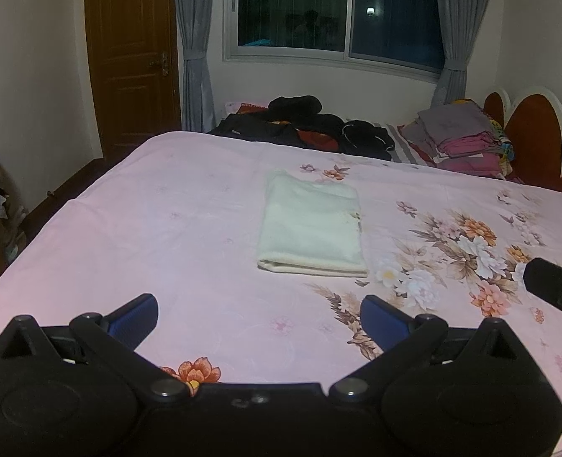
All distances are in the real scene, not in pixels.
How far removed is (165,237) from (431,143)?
176.6 centimetres

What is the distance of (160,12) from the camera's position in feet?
5.93

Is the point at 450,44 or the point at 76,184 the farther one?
the point at 76,184

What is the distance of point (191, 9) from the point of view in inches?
66.15

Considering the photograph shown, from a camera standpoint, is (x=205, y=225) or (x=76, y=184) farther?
(x=76, y=184)

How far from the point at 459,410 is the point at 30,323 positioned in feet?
0.39

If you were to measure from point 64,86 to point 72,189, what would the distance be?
92.0cm

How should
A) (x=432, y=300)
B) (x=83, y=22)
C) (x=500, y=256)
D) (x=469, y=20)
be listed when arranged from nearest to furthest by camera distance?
(x=432, y=300)
(x=500, y=256)
(x=469, y=20)
(x=83, y=22)

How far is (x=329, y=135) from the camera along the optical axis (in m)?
1.61

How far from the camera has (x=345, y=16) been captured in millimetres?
1848

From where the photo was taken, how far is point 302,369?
0.37 meters

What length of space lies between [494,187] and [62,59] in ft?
9.78

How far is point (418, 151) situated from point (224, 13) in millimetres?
1658

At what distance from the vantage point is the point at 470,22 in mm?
1589

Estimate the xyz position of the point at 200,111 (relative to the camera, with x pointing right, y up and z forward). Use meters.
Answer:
(-0.585, 0.866, 2.134)

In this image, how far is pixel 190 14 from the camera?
1.70 m

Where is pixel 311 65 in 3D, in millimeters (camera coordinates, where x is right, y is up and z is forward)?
(234, 1178, 2047)

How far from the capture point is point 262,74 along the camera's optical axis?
82.83 inches

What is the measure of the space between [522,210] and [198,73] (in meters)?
2.11

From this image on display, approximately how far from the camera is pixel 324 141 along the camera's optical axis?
1557 mm

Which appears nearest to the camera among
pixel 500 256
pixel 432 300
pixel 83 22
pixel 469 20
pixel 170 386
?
pixel 170 386

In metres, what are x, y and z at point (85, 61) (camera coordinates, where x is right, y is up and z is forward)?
(-1.680, 1.461, 2.027)

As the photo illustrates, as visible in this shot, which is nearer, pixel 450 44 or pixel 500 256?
pixel 500 256
